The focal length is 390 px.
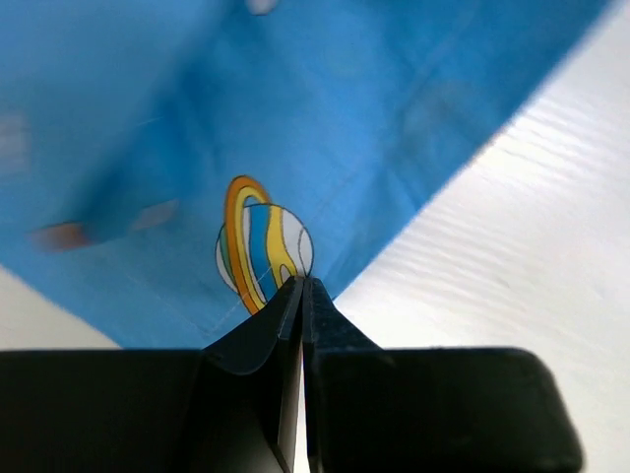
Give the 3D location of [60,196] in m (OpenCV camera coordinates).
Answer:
(-0.096, -0.017, 0.142)

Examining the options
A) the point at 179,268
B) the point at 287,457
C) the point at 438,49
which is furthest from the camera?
the point at 179,268

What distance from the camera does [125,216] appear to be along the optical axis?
0.145 meters

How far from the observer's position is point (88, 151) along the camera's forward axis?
0.139 m

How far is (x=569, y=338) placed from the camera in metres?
0.156

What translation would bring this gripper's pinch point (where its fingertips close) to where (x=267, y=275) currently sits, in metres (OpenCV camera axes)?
(-0.014, -0.003, 0.002)

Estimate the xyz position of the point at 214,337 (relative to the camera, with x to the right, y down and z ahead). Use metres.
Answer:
(-0.042, 0.039, 0.156)

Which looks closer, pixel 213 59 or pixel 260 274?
pixel 213 59

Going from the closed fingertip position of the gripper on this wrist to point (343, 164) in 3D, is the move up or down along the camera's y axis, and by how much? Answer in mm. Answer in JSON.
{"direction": "up", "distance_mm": 44}

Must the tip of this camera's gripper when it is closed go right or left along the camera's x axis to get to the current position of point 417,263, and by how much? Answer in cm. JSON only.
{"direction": "right", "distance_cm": 4.4}

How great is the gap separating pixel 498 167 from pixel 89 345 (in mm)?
171

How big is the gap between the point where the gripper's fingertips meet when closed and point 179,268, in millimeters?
49

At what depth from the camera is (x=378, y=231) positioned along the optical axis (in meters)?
0.144

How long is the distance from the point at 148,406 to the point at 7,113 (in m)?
0.151

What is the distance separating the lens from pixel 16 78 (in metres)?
0.130

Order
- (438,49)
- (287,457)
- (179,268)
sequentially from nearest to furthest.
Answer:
(287,457)
(438,49)
(179,268)

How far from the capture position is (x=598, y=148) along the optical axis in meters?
0.135

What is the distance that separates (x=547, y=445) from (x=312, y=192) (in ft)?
0.394

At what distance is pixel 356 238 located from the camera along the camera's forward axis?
146 millimetres

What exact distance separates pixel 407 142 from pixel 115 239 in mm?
115

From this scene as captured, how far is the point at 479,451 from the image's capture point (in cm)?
2.9

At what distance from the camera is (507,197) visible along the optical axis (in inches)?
5.47

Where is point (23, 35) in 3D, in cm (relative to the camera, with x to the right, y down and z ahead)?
(-9.7, -6.8, 12.6)

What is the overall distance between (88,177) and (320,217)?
0.286 feet

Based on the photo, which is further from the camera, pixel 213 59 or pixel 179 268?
pixel 179 268

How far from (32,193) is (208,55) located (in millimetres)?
83

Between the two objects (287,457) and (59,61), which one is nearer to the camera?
(287,457)
